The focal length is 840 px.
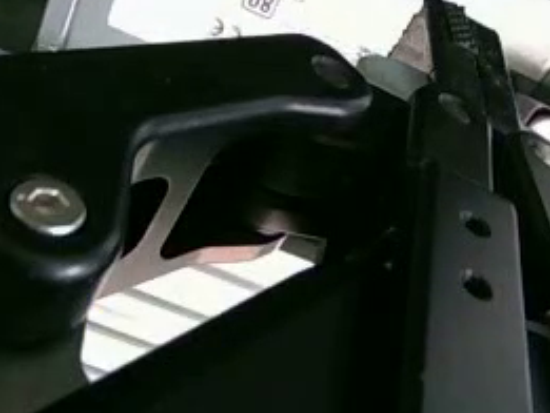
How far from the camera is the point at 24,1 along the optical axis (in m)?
0.27

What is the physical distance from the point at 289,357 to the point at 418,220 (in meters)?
0.02

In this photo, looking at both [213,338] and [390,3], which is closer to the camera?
[213,338]

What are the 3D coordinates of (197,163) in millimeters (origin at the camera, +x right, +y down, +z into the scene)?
(-9, -5, 102)

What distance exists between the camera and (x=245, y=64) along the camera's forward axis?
0.358 ft

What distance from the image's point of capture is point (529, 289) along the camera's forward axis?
10.6cm

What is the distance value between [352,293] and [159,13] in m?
0.15

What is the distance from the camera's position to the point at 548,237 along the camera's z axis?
105mm

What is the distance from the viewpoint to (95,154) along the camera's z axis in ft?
0.28

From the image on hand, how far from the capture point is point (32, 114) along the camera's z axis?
0.09 metres

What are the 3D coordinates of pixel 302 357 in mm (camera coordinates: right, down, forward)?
(3, 14, 80)

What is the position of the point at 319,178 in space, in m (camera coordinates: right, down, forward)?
(0.006, -0.004, 0.114)

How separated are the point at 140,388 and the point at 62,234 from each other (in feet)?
0.05

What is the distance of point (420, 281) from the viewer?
3.27 inches

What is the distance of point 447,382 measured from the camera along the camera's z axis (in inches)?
2.83

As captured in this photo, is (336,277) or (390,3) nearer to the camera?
(336,277)

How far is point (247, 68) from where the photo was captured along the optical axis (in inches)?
4.26
